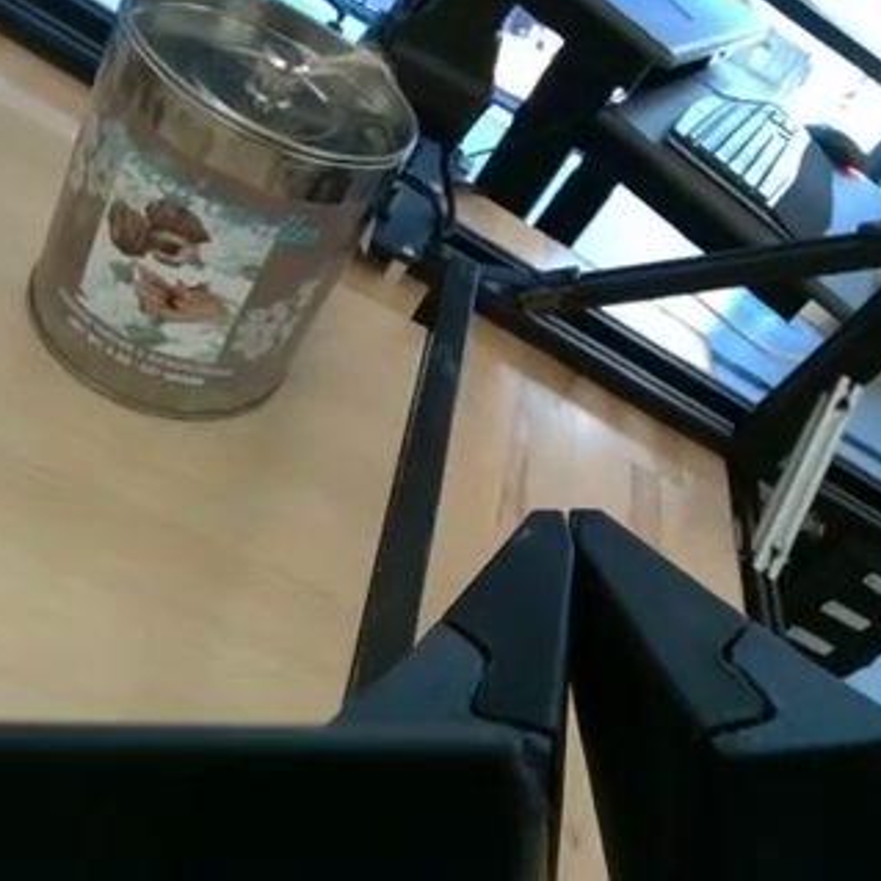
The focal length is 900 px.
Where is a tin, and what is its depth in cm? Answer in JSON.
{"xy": [244, 144], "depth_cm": 19.5}
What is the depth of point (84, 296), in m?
0.225
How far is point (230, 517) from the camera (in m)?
0.235
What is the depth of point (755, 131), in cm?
115.4
